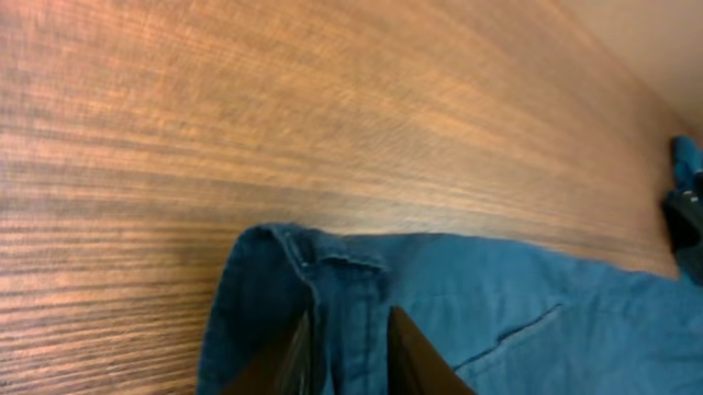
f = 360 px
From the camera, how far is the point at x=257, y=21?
The camera is 14 centimetres from the point at x=257, y=21.
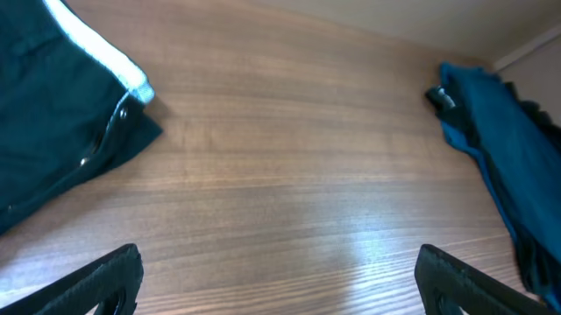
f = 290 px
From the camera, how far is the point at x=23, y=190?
The camera is 23 centimetres from the point at x=23, y=190.
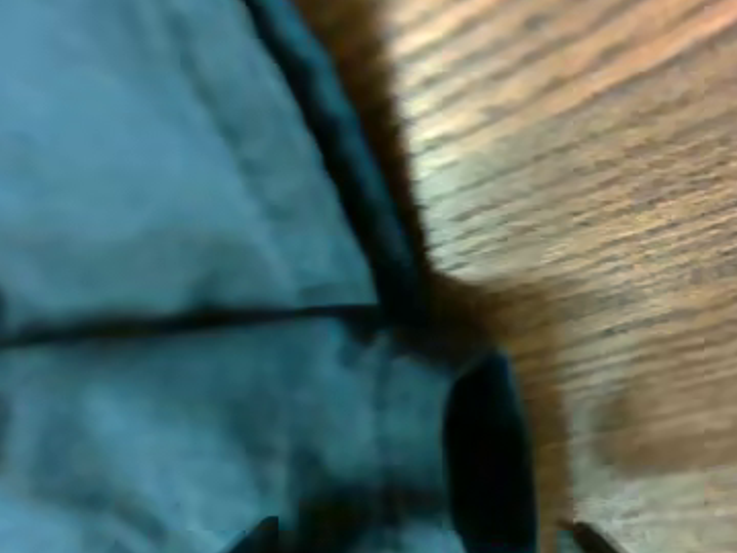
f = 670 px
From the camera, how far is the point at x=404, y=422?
The camera is 9 centimetres from the point at x=404, y=422.
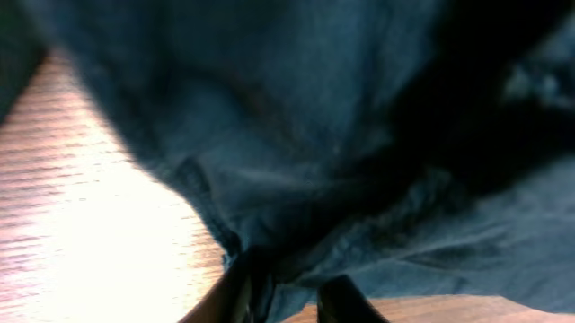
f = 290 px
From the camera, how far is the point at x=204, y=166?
The camera is 9 centimetres from the point at x=204, y=166.
